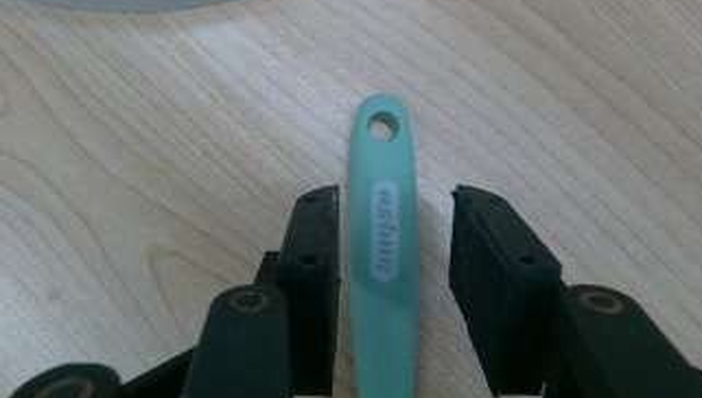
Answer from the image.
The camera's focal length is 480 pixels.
Q1. Say whether point (254,390) is located less than 0.029 meters from the camera that shot this. Write 1 for yes and 0 for no.
A1. 0

Q2. Estimate the distance that separates point (232,141) and point (438,309).
A2. 0.069 meters.

Q3. Let me know the depth of point (106,101).
A3. 0.124 meters.

Q4. Distance of point (68,167) from the lens?
A4. 0.123 meters.

Q5. Is the separation between point (438,309) and the camera under 0.16 meters? Write 1 for yes and 0 for no.
A5. 1

Q6. Camera-to-point (580,315) range?
A6. 0.066 meters.

